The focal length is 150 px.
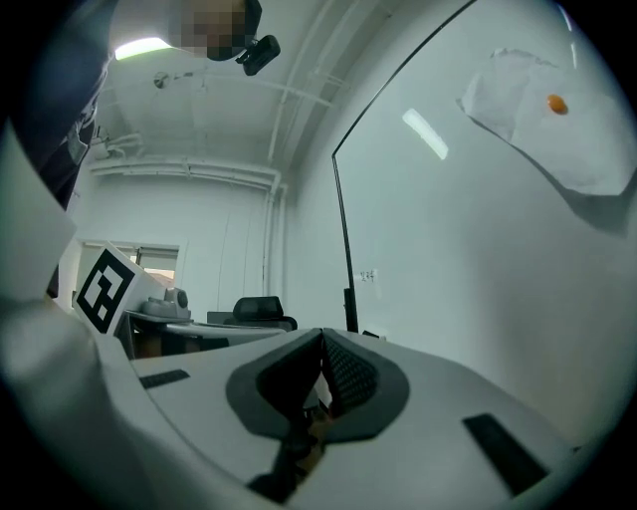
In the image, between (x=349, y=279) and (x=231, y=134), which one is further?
(x=231, y=134)

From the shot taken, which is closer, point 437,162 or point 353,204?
point 437,162

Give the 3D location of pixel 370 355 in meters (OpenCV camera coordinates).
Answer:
(0.026, 0.054, 0.067)

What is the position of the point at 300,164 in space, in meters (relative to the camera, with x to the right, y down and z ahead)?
(-0.397, -1.593, 2.504)

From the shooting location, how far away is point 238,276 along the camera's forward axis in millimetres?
1689

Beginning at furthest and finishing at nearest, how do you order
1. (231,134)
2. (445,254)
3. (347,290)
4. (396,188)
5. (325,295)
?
(231,134) > (325,295) > (347,290) > (396,188) > (445,254)

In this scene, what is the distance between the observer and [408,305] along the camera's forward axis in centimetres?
26.1

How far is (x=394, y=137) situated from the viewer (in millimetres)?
304

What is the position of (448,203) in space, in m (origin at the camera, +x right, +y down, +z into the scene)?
(0.215, -0.082, 0.204)

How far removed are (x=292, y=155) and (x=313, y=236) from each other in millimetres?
1612

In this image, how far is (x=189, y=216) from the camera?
163.1cm

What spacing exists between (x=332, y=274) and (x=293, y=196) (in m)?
1.748

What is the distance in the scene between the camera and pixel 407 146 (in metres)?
0.273

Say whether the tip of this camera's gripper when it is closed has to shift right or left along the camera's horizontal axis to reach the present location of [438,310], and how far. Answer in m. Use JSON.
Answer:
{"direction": "right", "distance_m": 0.203}

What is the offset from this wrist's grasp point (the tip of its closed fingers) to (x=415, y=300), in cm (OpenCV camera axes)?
(18.3, 3.8, 14.2)

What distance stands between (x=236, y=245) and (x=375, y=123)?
194.5cm

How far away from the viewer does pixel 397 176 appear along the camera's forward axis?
0.302m

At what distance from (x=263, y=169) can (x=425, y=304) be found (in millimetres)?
2250

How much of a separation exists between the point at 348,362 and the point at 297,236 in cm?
211.1

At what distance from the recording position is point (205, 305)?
1.420 m

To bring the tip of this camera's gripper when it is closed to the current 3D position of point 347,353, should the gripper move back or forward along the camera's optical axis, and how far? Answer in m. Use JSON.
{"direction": "back", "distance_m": 0.034}

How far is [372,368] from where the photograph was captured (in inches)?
2.40

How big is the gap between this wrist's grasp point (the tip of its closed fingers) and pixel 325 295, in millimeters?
1176

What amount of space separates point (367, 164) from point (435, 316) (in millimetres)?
415

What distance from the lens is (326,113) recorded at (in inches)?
62.79

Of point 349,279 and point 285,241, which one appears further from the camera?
point 285,241

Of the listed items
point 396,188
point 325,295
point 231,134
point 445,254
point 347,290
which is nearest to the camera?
point 445,254
